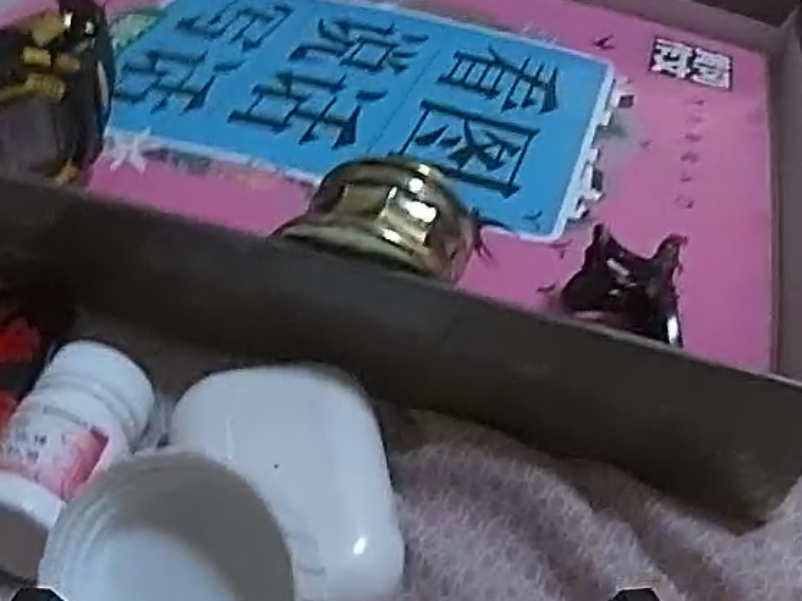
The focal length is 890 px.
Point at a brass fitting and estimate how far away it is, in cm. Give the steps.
Position in the image: (394, 209)
Edge pixels: (315, 191), (481, 235)
Apparent size = sqrt((481 - 315)^2 + (235 - 191)^2) = 172 px
True size: about 3.6 cm
Distance from the camera = focal length * true size / apparent size = 890 * 3.6 / 172 = 18.6 cm
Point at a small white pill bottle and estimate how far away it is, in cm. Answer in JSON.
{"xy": [62, 447], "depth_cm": 16.7}
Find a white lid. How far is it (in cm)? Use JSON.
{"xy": [186, 600], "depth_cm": 15.3}
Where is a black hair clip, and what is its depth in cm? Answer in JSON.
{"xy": [628, 280], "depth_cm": 19.1}
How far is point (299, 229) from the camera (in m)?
0.173
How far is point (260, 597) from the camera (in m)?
0.146
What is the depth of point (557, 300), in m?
0.208
